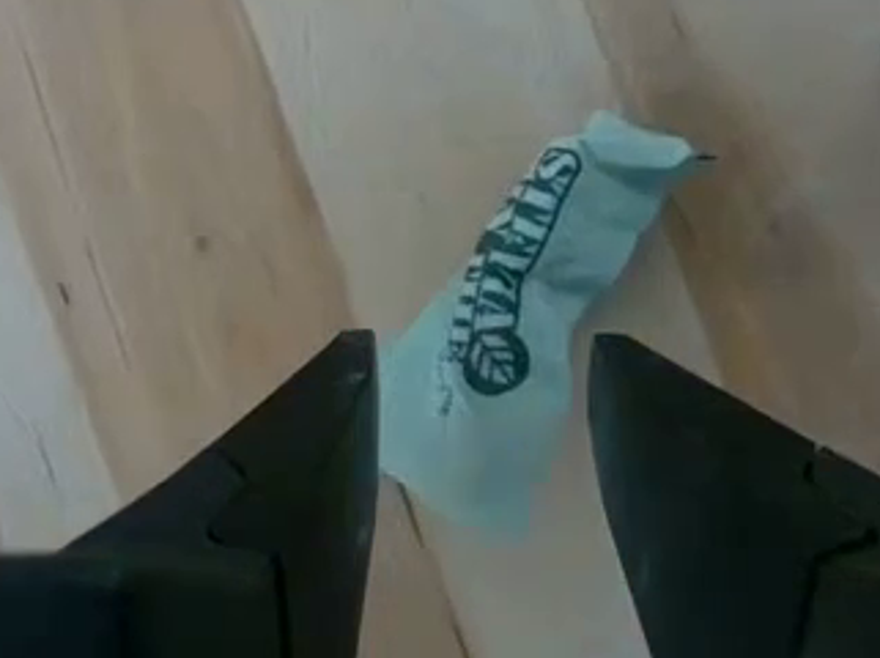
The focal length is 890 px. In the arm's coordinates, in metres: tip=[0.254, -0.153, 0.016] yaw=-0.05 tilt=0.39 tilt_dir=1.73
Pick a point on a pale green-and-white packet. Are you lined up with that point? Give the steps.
Pale green-and-white packet: pixel (522, 308)
Going straight down, the gripper lands at: (487, 372)
Error right in the image: about 0.004 m
Error up in the image: about 0.008 m
Image right, in the arm's axes = (cos(yaw), sin(yaw)) = (cos(-0.05), sin(-0.05)) = (0.999, -0.050)
Image up, in the arm's axes = (-sin(yaw), cos(yaw)) = (0.050, 0.999)
Move = error right * image right + error up * image up = 0.004 * (0.999, -0.050) + 0.008 * (0.050, 0.999) = (0.004, 0.008) m
Target = tip + move = (0.254, -0.153) + (0.004, 0.008) = (0.258, -0.145) m
Length of the move = sqrt(0.004^2 + 0.008^2) = 0.009 m
Lined up (within 0.02 m)? 0.009 < 0.02, so yes
